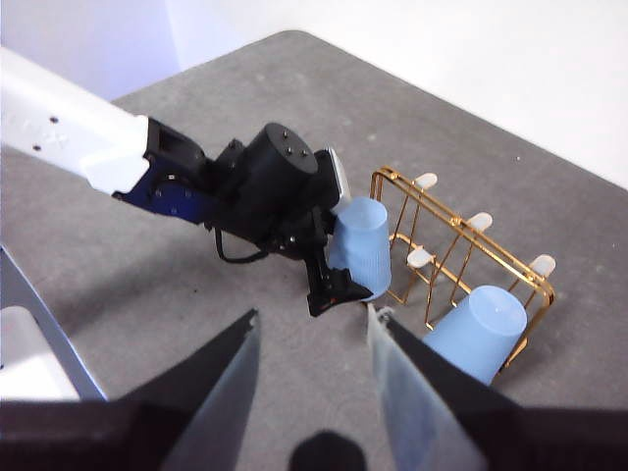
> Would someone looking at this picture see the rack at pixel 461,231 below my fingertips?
no
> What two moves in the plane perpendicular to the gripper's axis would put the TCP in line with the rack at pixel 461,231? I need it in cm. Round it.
right by 14 / down by 9
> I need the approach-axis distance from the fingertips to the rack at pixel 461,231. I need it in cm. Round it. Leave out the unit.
30
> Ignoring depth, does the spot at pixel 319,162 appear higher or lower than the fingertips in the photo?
higher
